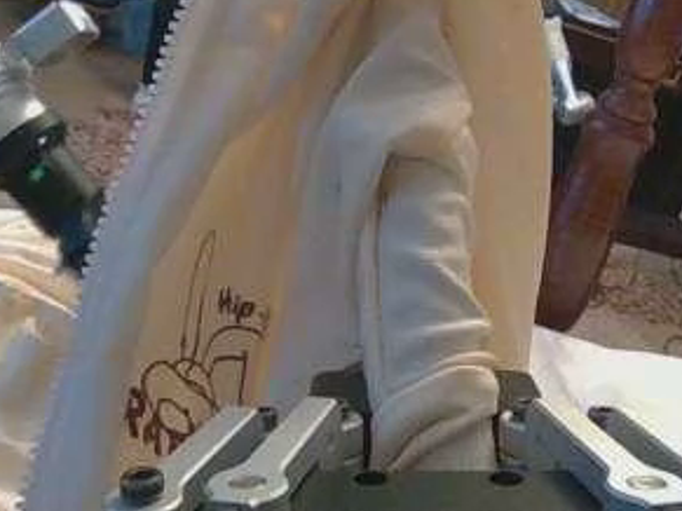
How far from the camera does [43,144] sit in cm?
58.2

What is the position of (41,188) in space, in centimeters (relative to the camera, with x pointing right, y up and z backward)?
(-18.7, 4.3, -57.9)

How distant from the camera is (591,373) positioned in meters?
0.930

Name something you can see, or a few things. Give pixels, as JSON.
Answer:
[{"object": "fabric", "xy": [333, 80]}]

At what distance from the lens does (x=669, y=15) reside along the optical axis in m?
1.054

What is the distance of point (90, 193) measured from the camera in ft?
1.941

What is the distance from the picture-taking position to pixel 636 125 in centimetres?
110.1

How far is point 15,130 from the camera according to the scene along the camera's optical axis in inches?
22.46

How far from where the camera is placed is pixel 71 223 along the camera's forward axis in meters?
0.576

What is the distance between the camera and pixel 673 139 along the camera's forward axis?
381.3 cm

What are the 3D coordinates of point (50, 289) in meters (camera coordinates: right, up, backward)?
(-0.225, -0.025, -0.725)
